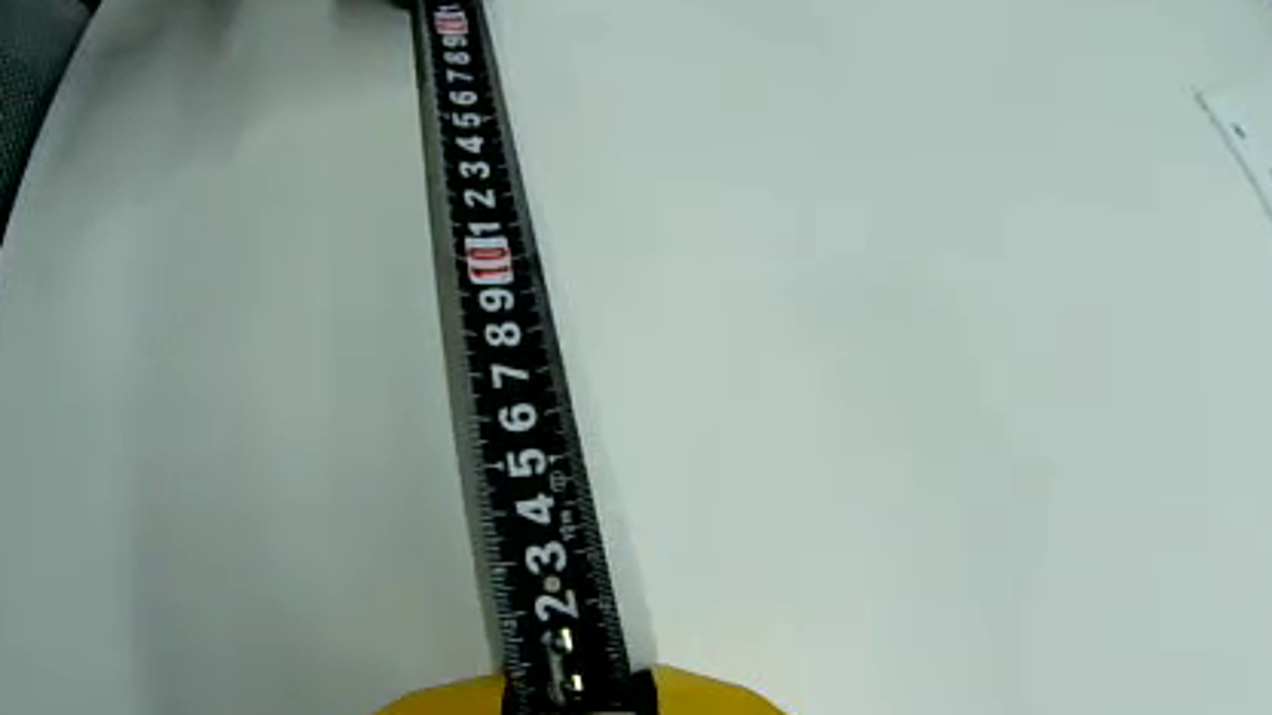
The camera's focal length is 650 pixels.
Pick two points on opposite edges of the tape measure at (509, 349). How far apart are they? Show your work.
Real size: about 2.2 cm
Opposite edges: (452, 362), (553, 340)
Apparent size = sqrt((553 - 452)^2 + (362 - 340)^2) = 103 px
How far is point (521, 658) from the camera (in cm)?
10.6
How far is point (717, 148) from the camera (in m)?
0.176
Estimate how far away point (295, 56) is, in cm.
19.7
